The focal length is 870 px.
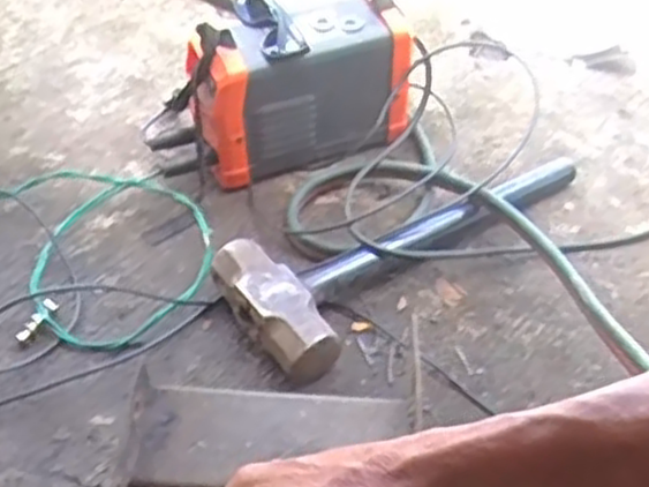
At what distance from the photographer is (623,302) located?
0.89 meters

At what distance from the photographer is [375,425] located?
700 mm

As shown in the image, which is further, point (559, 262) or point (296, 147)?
point (296, 147)

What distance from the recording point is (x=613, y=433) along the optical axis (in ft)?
1.14

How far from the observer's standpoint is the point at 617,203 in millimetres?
995

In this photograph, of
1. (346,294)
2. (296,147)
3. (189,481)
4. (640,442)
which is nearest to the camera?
(640,442)

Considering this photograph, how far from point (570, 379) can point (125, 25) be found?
76.8cm

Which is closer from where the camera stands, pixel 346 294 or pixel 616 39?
pixel 346 294

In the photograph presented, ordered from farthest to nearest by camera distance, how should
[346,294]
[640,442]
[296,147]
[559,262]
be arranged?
[296,147] → [346,294] → [559,262] → [640,442]

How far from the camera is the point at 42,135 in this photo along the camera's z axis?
1089 millimetres

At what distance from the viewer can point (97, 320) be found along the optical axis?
2.951 feet

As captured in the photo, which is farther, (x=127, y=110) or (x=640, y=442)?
(x=127, y=110)

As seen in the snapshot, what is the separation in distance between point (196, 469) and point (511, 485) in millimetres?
369

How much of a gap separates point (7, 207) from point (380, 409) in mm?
531

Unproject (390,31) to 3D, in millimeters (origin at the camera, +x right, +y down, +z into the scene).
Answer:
(72, -226, 968)

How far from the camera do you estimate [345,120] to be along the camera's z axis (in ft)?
3.38

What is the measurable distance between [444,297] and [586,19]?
48.8cm

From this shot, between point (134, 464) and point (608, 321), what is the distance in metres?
0.40

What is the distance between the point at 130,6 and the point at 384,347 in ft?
2.22

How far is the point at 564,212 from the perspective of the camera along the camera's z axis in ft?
3.24

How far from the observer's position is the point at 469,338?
0.88m

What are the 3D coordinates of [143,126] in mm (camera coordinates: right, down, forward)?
(-220, -140, 1091)

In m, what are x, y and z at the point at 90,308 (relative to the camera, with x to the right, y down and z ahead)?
(-0.241, 0.069, 0.904)
